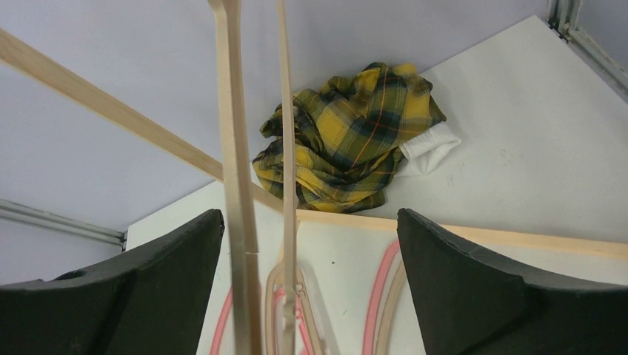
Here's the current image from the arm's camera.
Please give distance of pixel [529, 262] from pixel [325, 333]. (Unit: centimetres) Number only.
32.6
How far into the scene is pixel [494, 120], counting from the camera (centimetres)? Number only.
54.1
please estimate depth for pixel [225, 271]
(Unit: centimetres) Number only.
69.2
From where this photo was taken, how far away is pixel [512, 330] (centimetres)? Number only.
6.5
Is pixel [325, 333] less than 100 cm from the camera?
Yes.
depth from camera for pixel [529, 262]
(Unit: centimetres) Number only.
43.6
